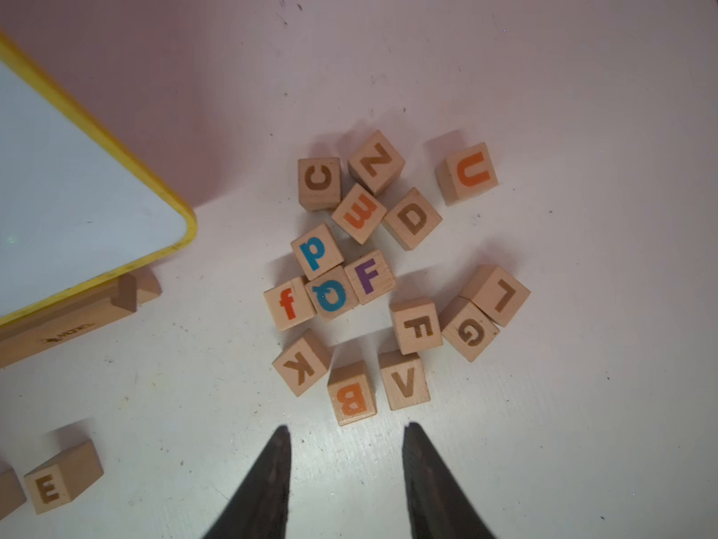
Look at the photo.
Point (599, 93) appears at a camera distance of 24.4 centimeters.
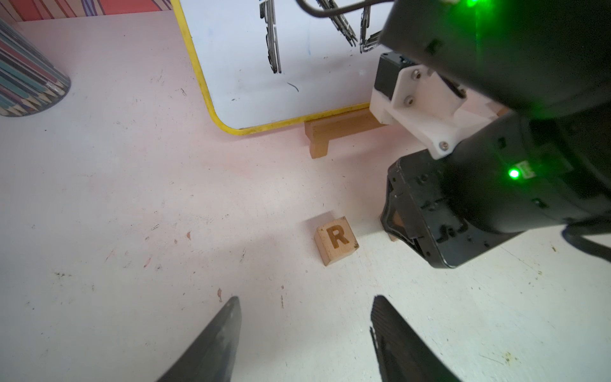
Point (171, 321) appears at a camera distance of 17.7 centimeters.
